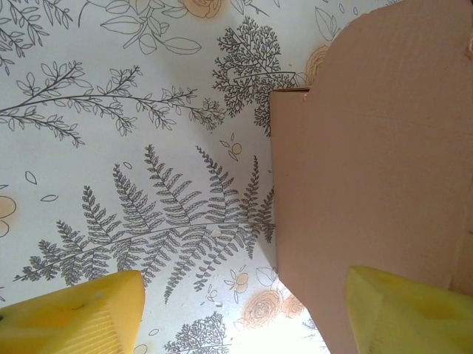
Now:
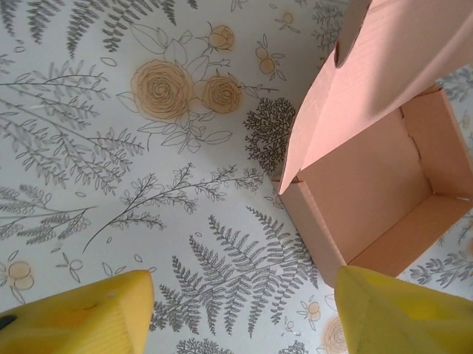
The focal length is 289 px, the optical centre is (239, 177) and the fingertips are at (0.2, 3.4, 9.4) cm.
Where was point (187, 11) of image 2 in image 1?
out of view
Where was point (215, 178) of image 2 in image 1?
[166, 99]
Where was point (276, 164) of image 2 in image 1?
[243, 105]
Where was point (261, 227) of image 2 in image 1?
[207, 176]
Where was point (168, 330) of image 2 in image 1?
[59, 282]
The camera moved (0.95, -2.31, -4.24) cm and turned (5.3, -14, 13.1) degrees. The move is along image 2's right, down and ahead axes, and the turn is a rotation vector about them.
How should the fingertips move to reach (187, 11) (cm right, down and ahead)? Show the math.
In image 1: out of view, so can't triangulate
Estimated depth ≈ 19.4 cm
Right of the camera ≈ -3.5 cm
Down from the camera ≈ -11.3 cm
Offset = (right, down, depth) - fingertips = (-3.5, -11.3, 19.4) - (0.2, 3.4, 9.4) = (-3.7, -14.7, 10.0) cm
Between the fingers? no
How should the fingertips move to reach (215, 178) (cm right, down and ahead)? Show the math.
In image 1: (166, 99)
Lens distortion: small
Corrected for the turn = (166, 99) rotated by (-5.3, 14, -13.1) degrees = (226, 139)
Disparity in y = 139 - 178 = -39 px
Pixels from centre = 139 - 177 = -38 px
Depth = (focal length · move down - pixels from centre · move ahead) / disparity = (289 · (-2.31) - (-38) · (-4.24)) / (-39) = (-667.59 - 161.12) / (-39) = -828.71 / (-39) = 21.2 cm
Right of the camera = (x - centre x) · depth / focal length = (215 - 239) · 21.2 / 289 = -1.8 cm
Down from the camera = (y - centre y) · depth / focal length = (178 - 177) · 21.2 / 289 = 0.1 cm
Offset = (right, down, depth) - fingertips = (-1.8, 0.1, 21.2) - (0.2, 3.4, 9.4) = (-2.0, -3.3, 11.8) cm
Between the fingers? no
